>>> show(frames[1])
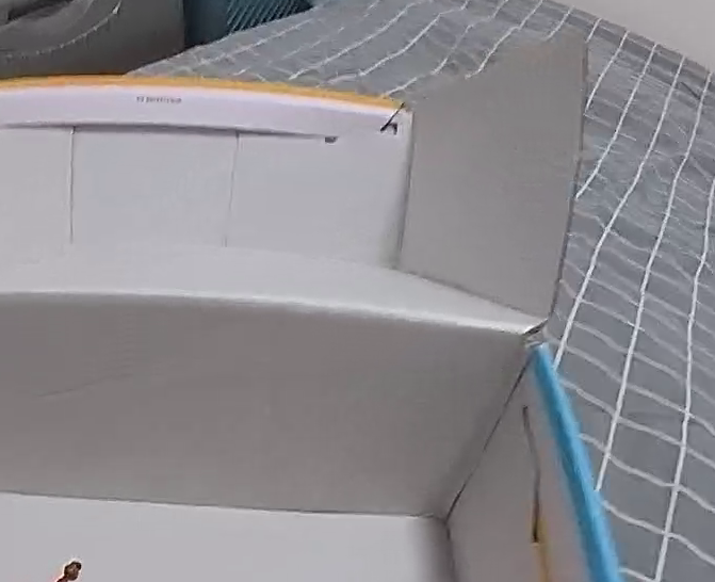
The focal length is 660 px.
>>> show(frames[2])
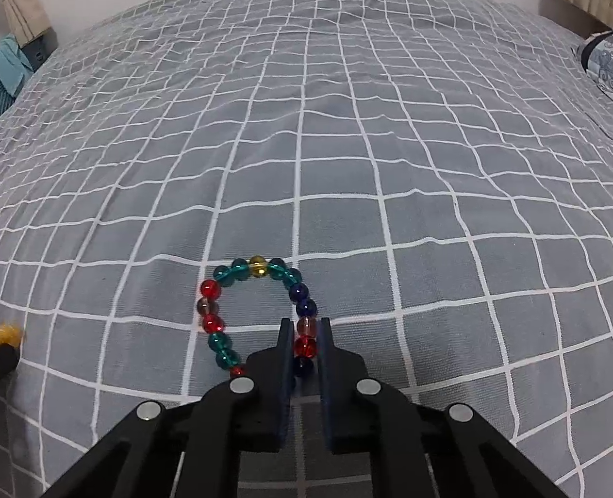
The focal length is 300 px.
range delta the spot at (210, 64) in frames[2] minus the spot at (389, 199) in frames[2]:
181 mm
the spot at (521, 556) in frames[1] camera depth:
219 mm
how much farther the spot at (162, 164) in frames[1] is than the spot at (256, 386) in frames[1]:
184 mm
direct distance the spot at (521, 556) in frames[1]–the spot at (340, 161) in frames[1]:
300 mm
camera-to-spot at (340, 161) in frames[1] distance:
448 mm
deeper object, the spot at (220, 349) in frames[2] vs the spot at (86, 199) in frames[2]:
The spot at (86, 199) in frames[2]
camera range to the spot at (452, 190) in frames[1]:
367 mm
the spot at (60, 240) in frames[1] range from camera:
416 mm
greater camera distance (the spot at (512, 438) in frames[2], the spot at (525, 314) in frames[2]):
The spot at (525, 314) in frames[2]
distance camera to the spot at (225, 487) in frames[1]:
276 mm
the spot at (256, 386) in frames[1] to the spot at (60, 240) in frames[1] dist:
250 mm
